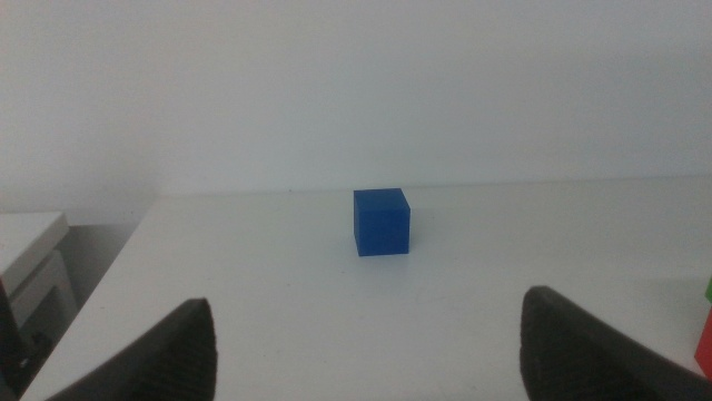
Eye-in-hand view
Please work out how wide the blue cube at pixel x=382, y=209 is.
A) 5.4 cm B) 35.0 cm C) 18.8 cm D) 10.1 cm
A
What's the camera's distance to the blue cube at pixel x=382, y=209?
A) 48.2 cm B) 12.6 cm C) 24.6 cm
A
